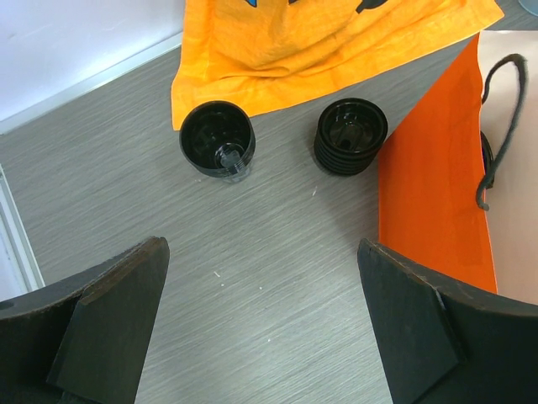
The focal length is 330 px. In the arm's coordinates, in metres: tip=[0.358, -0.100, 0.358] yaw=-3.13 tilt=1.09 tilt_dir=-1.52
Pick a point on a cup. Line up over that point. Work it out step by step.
Cup: at (217, 140)
Spot straight below the gripper: (282, 265)
Gap right in the image ≈ -0.089 m
Gap up in the image ≈ 0.170 m
Image right, in the arm's axes = (cos(yaw), sin(yaw)) = (cos(-3.13), sin(-3.13)) = (-1.000, -0.012)
Image up, in the arm's axes = (-sin(yaw), cos(yaw)) = (0.012, -1.000)
Move = gap right × image right + gap up × image up = -0.089 × (-1.000, -0.012) + 0.170 × (0.012, -1.000) = (0.091, -0.169) m
Goal = tip + move = (0.358, -0.100) + (0.091, -0.169) = (0.449, -0.269) m
Distance to move = √(0.091² + (-0.169)²) = 0.192 m
Lined up before moving (within 0.02 m)? 0.192 ≥ 0.02, so no
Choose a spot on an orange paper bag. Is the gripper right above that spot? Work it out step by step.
Orange paper bag: at (432, 220)
Spot straight below the gripper: (282, 265)
Gap right in the image ≈ 0.141 m
Gap up in the image ≈ 0.033 m
Image right, in the arm's axes = (cos(yaw), sin(yaw)) = (cos(-3.13), sin(-3.13)) = (-1.000, -0.012)
Image up, in the arm's axes = (-sin(yaw), cos(yaw)) = (0.012, -1.000)
Move = gap right × image right + gap up × image up = 0.141 × (-1.000, -0.012) + 0.033 × (0.012, -1.000) = (-0.141, -0.035) m
Goal = tip + move = (0.358, -0.100) + (-0.141, -0.035) = (0.217, -0.135) m
Distance to move = √((-0.141)² + (-0.035)²) = 0.145 m
Lined up (within 0.02 m)? 0.145 ≥ 0.02, so no
